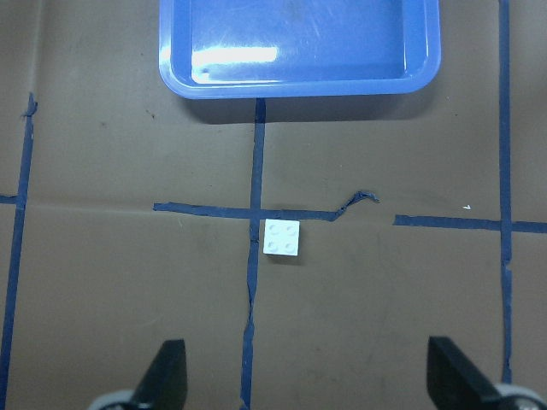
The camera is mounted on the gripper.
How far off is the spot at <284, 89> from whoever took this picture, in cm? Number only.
36.5

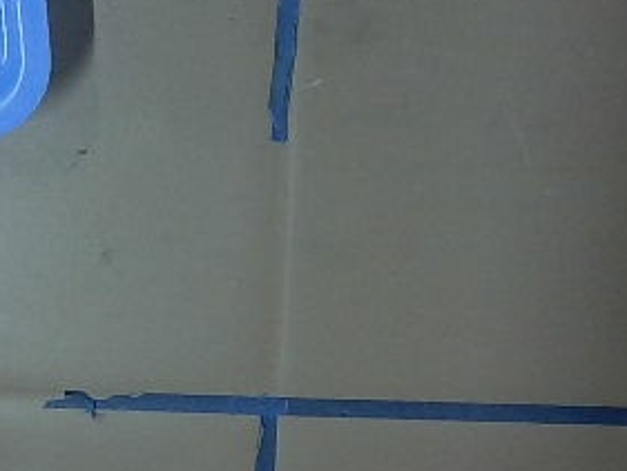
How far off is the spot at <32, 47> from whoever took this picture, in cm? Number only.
42.7

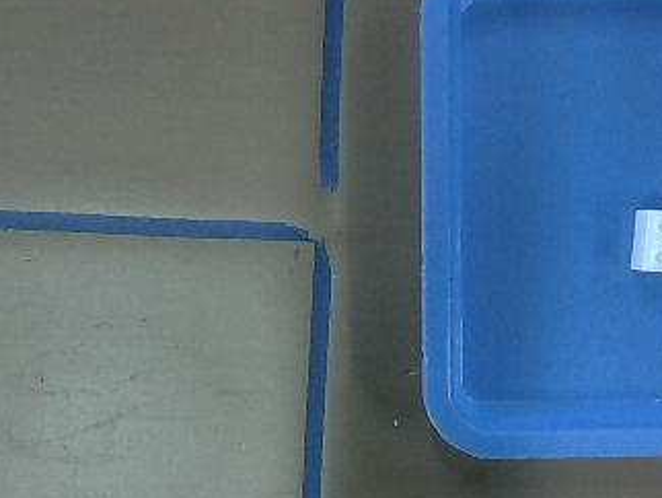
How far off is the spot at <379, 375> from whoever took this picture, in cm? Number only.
52.3

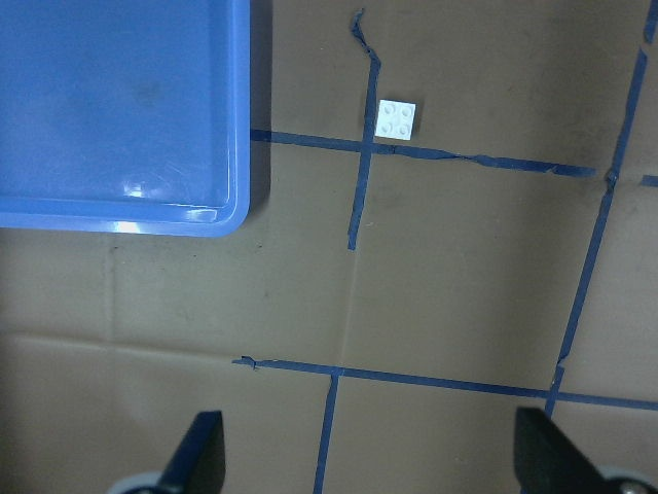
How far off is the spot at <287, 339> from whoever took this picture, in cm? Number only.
51.0

